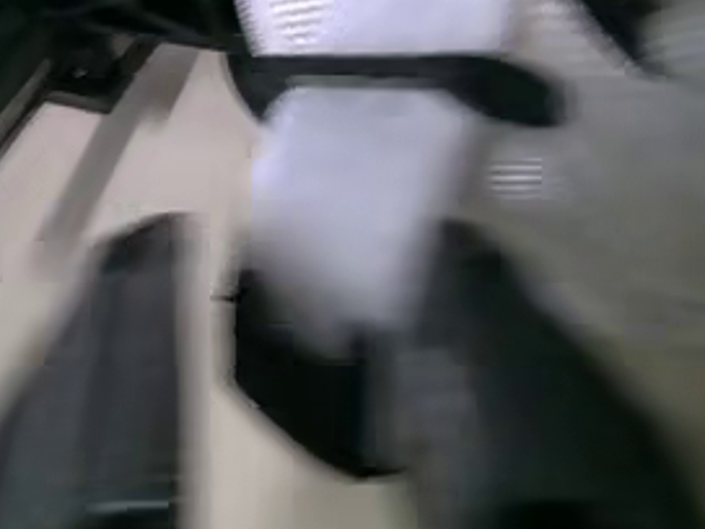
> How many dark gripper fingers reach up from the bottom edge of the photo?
Two dark gripper fingers reach up from the bottom edge.
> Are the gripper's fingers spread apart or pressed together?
Spread apart
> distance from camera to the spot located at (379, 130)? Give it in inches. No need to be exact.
4 inches
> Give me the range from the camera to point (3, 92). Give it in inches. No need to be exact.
6 inches
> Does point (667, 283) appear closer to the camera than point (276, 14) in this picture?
No
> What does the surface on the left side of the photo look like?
It is a pale, cream-coloured surface with a greyish shadow or streak across it.
